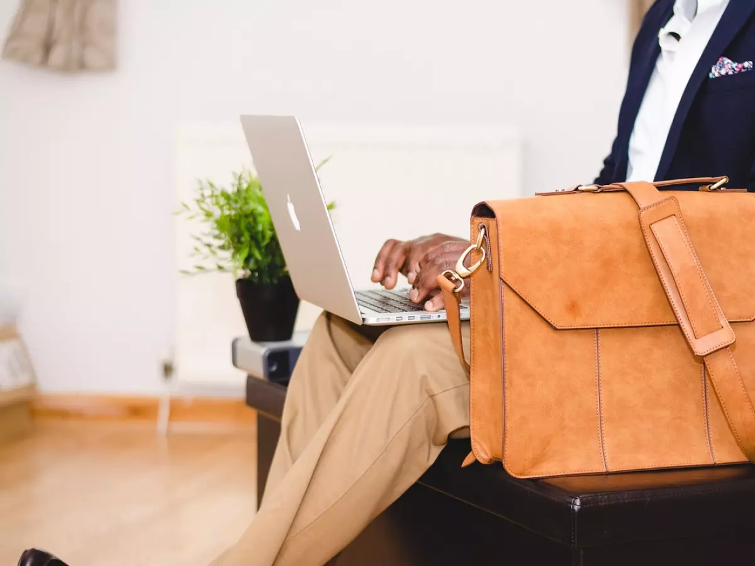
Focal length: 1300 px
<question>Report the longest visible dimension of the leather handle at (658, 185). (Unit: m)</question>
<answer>0.20 m</answer>
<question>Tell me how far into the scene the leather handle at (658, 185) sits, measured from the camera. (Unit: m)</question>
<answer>1.25 m</answer>
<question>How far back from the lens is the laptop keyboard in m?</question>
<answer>1.49 m</answer>
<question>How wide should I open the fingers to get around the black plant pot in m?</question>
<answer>0.08 m</answer>
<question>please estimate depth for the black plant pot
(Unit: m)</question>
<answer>1.88 m</answer>
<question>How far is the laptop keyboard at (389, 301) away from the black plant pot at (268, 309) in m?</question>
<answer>0.43 m</answer>
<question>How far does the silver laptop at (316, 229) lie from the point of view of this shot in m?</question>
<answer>1.40 m</answer>
